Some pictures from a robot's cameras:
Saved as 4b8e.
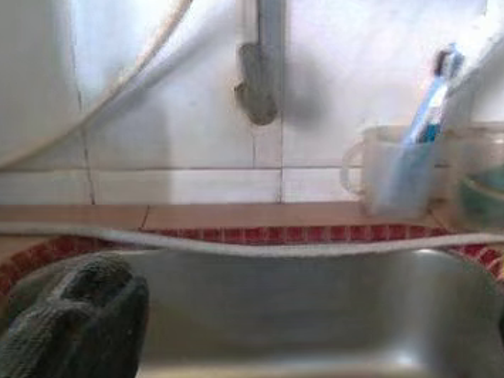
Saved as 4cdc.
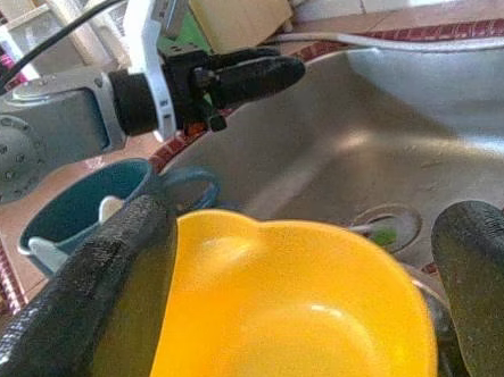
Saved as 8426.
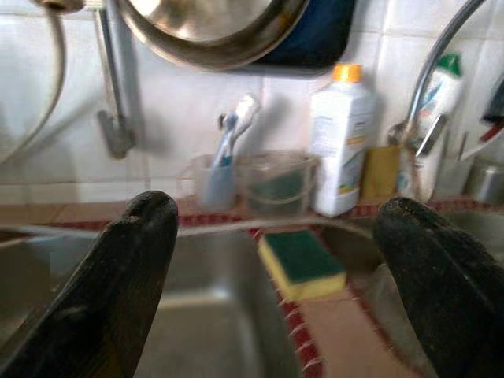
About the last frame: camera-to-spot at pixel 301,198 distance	466 mm
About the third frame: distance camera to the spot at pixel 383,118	562 mm
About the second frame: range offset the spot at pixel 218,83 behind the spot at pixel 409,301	167 mm
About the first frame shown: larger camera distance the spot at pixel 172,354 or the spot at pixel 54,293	The spot at pixel 172,354
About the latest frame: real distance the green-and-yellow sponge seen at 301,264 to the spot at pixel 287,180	130 mm
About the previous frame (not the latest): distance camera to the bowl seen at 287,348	186 mm
